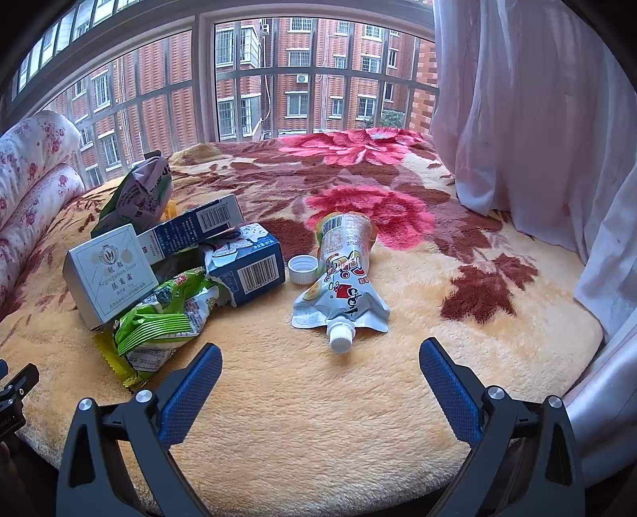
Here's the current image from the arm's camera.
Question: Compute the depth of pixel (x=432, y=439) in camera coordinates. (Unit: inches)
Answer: 4.7

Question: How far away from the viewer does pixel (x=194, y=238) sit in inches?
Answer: 7.8

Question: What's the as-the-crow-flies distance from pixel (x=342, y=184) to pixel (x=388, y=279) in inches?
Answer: 9.2

